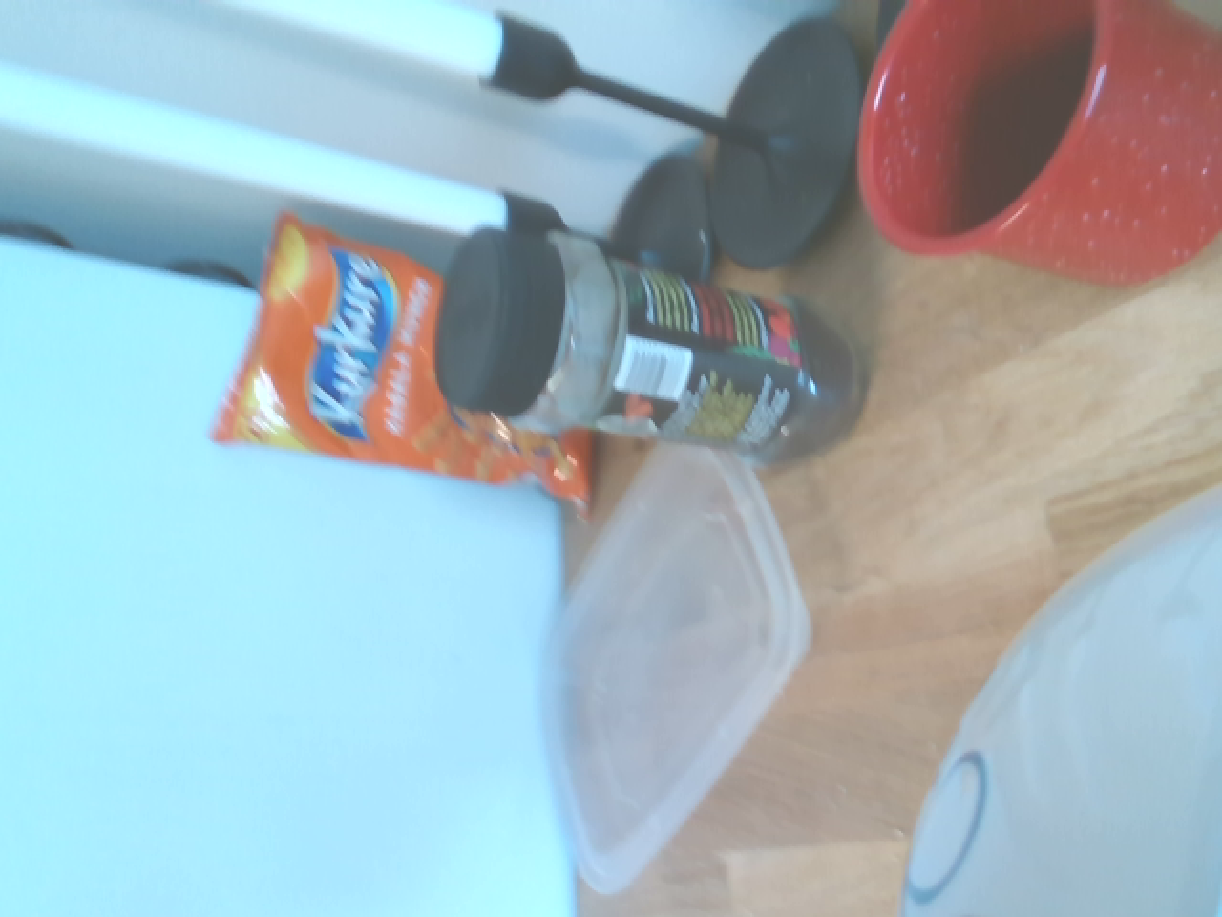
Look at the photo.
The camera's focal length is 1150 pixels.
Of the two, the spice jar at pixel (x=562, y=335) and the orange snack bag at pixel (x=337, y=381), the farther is the orange snack bag.
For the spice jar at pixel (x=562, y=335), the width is 5.9 centimetres.
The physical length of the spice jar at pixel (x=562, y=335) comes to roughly 16.1 centimetres.
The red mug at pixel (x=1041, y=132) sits 37.1 centimetres from the camera.
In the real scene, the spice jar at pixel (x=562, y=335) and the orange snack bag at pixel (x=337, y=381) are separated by 25.9 centimetres, point to point.
